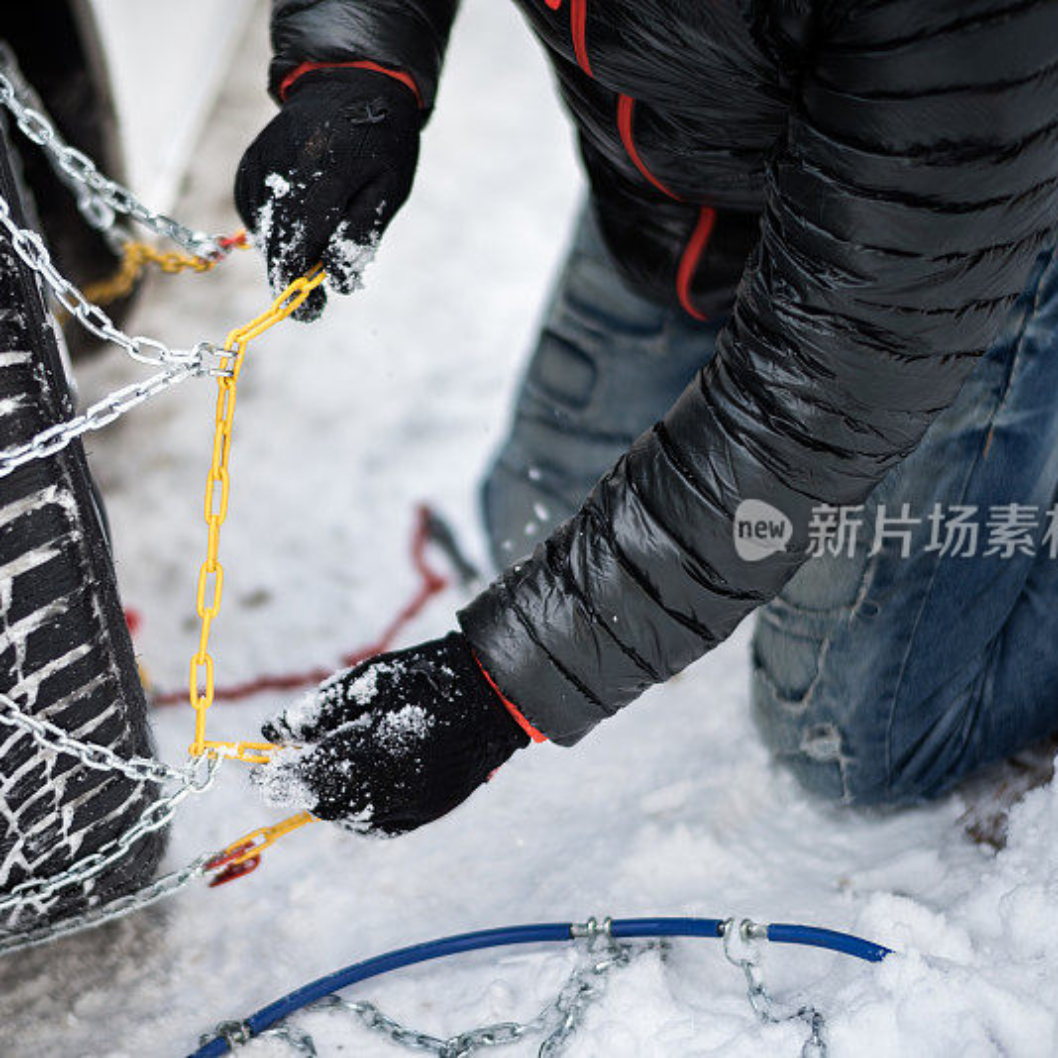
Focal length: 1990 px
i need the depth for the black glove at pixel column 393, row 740 Its depth is about 972 mm.
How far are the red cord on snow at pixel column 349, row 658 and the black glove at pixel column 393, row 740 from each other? The distance is about 384 mm.
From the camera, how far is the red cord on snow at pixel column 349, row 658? The depth is 1355 mm.
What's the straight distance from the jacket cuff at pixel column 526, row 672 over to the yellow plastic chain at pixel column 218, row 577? roughly 157 mm
